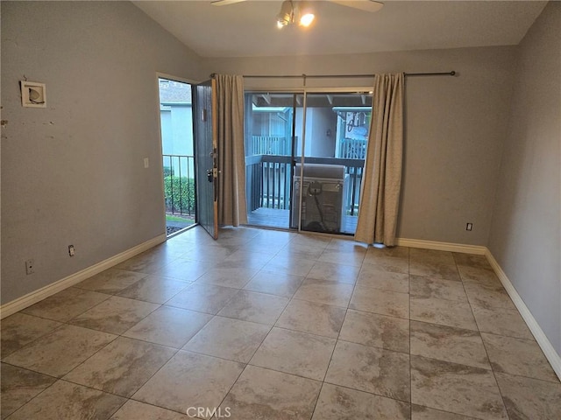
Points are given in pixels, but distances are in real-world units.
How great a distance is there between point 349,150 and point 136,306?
3.26 metres

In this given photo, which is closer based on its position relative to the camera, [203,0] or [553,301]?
[553,301]

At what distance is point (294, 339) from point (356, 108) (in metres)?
3.21

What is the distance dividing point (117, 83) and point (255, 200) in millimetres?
2923

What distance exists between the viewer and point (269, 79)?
465 cm

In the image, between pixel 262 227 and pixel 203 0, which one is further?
pixel 262 227

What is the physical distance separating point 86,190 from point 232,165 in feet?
6.79

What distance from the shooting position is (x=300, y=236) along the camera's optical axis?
479 centimetres

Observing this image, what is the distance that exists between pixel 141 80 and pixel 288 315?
294 cm

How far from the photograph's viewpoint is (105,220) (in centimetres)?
345

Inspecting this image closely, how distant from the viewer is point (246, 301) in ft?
9.58

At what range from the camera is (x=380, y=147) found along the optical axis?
164 inches

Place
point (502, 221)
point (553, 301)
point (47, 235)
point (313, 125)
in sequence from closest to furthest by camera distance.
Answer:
point (553, 301) → point (47, 235) → point (502, 221) → point (313, 125)

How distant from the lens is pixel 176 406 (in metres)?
1.80

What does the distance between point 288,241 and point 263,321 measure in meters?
2.04

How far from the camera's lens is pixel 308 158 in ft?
15.8

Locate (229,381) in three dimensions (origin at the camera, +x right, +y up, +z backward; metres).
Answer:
(-0.30, -0.99, -1.99)

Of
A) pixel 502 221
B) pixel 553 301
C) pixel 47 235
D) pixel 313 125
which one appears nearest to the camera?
pixel 553 301

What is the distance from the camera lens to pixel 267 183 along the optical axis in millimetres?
5750

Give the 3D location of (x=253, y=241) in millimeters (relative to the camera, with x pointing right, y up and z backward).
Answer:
(-353, -422, -4523)

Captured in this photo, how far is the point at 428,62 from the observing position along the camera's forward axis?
13.0ft

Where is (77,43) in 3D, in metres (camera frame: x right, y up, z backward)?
(-1.74, 1.43, -2.93)

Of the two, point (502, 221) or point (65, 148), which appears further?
point (502, 221)
